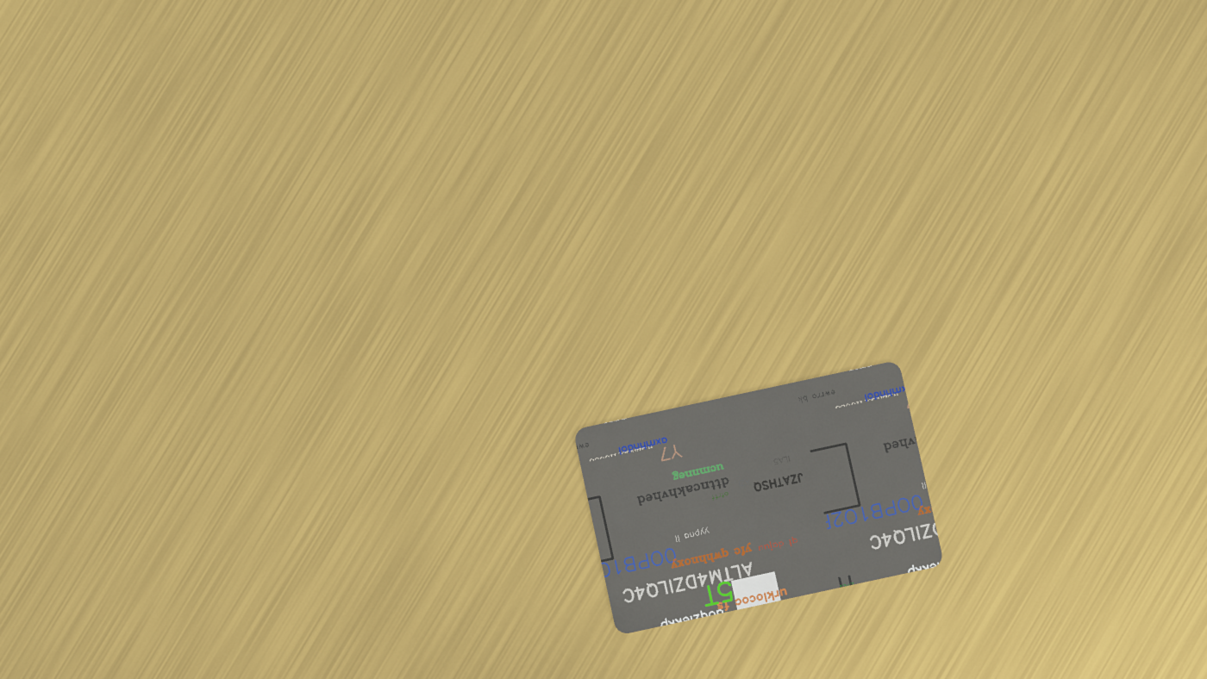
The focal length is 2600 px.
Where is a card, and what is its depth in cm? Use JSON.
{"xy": [758, 497], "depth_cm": 66.8}
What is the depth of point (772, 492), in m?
0.668
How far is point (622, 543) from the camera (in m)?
0.667
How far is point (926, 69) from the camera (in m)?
0.677
